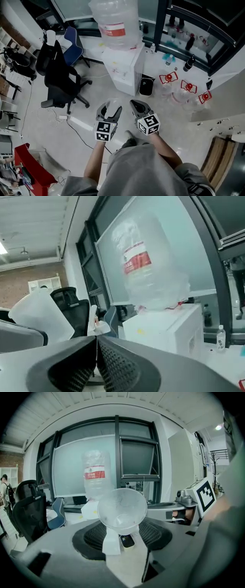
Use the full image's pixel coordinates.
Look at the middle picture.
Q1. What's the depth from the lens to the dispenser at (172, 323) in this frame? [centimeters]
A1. 38.7 centimeters

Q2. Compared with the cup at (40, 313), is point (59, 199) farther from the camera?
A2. yes

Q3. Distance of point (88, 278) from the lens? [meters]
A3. 2.673 meters

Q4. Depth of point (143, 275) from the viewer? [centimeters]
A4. 44.9 centimeters

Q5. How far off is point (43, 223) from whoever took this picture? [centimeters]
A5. 170.0 centimeters

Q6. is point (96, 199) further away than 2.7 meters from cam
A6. no

